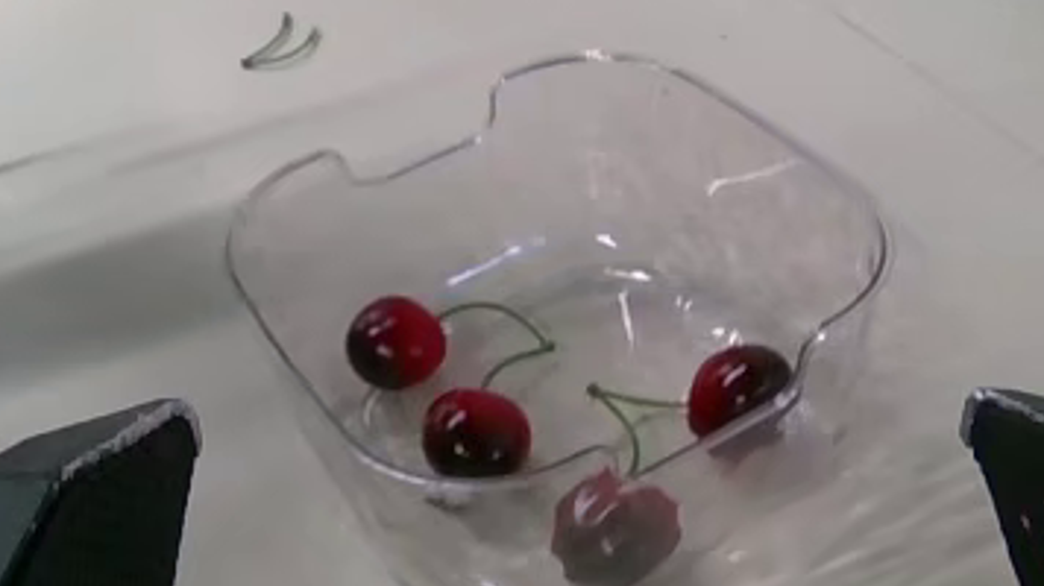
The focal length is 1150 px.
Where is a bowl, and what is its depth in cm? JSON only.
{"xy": [629, 221], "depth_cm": 41.0}
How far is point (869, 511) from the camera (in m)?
0.311
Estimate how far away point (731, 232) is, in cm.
40.2
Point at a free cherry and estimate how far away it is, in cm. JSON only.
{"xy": [394, 341], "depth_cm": 36.2}
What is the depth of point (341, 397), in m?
0.379
